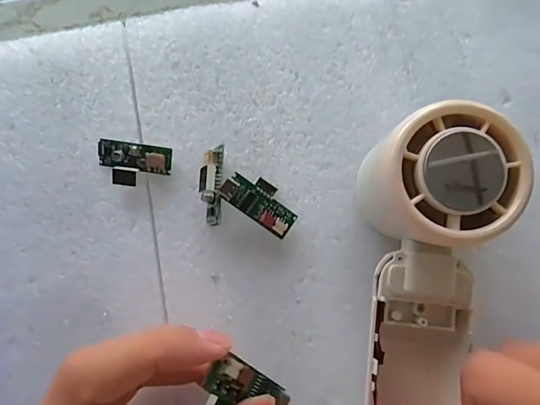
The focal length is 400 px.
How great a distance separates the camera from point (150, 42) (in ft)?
0.721

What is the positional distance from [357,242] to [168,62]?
14.0 cm

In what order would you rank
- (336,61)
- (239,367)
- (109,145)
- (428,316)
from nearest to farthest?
(239,367)
(428,316)
(109,145)
(336,61)

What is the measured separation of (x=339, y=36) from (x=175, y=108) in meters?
0.100

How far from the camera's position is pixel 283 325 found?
19.3cm

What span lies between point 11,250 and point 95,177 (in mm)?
54

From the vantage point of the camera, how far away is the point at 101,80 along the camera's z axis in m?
0.217

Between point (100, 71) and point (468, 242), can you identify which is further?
point (100, 71)

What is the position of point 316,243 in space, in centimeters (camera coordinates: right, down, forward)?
(2.3, 2.0, 20.1)

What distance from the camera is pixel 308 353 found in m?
0.190

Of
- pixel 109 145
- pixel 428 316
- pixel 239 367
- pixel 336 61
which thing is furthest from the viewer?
pixel 336 61

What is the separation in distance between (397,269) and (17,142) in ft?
0.659

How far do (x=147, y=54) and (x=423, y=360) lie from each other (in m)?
0.207

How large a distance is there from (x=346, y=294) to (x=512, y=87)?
0.148 meters

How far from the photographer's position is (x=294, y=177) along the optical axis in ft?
0.686

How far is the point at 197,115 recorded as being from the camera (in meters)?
0.213

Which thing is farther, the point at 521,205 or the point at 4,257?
the point at 4,257

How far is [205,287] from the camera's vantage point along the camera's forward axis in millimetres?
195

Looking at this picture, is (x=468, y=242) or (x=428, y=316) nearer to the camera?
(x=468, y=242)

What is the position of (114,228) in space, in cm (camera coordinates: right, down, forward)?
(-7.8, 1.3, 20.0)

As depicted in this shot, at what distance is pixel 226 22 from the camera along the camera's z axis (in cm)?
22.6

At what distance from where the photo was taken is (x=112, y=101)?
0.700ft

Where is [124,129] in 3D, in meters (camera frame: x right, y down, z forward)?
(-0.077, -0.039, 0.210)
